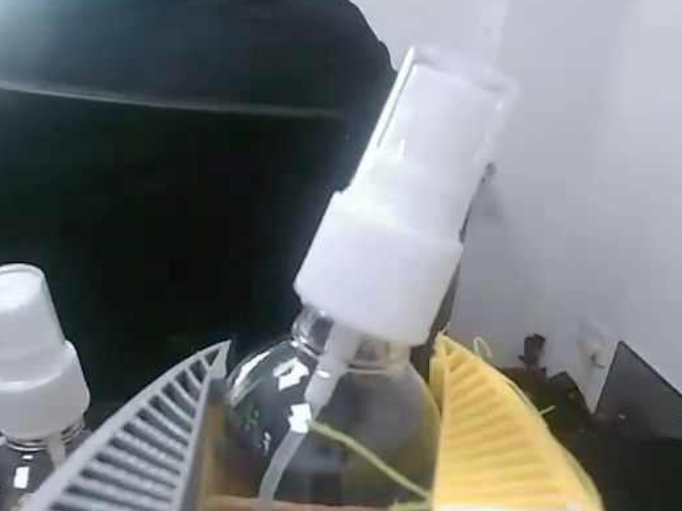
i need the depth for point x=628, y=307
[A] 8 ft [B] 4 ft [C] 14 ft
[B]
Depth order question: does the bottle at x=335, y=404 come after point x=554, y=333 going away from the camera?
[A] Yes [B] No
[B]
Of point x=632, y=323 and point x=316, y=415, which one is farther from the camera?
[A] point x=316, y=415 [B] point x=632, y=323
[B]
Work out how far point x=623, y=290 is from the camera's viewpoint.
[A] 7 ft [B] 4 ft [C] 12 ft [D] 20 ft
[B]
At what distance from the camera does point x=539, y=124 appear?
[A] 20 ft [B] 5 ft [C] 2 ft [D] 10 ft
[B]
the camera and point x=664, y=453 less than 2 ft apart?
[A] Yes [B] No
[A]
